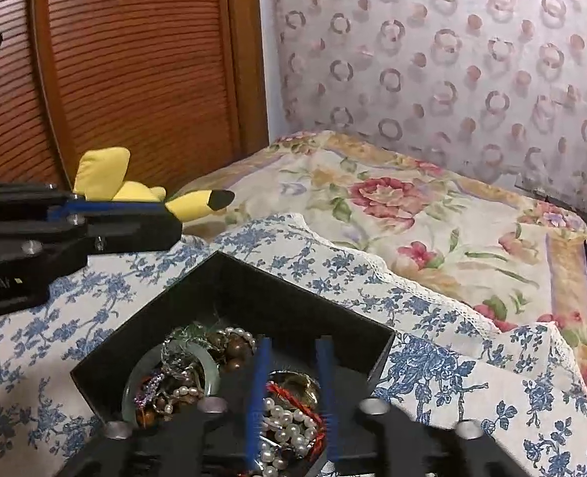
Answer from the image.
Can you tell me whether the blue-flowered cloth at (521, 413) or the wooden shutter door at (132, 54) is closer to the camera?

the blue-flowered cloth

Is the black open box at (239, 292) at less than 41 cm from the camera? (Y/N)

Y

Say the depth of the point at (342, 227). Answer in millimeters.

814 mm

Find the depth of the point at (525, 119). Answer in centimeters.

130.5 cm

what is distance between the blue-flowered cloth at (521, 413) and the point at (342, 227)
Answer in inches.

27.1 in

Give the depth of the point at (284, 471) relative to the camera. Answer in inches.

4.8 in

